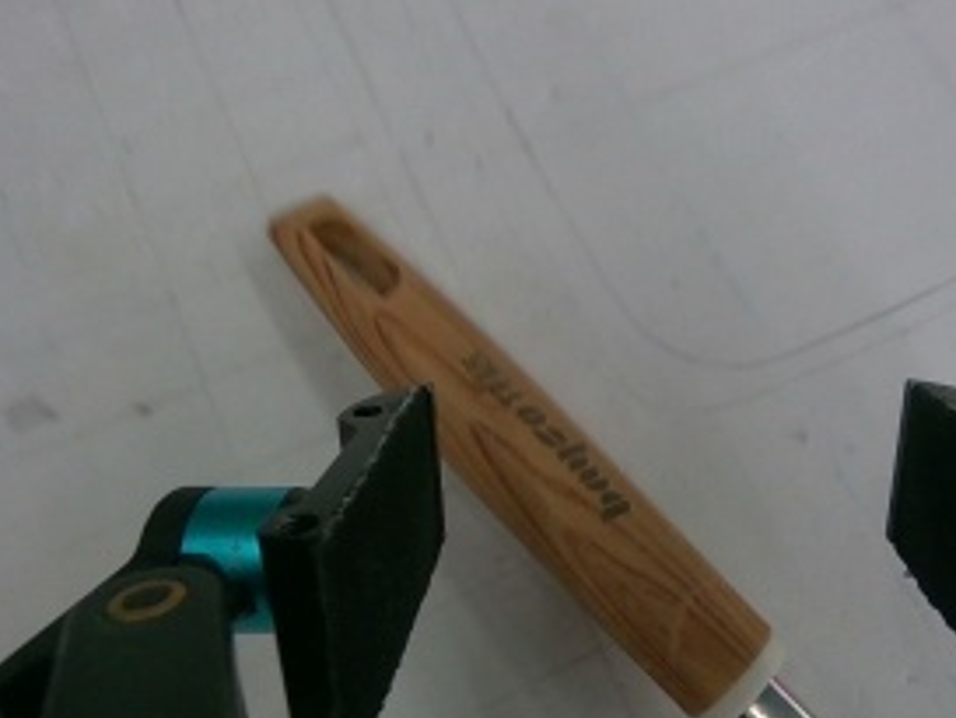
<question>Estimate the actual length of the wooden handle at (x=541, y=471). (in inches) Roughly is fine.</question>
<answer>5 in.</answer>
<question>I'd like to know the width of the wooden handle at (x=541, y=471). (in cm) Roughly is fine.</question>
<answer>2 cm.</answer>
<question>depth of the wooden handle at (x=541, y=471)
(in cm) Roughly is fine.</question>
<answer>13 cm.</answer>
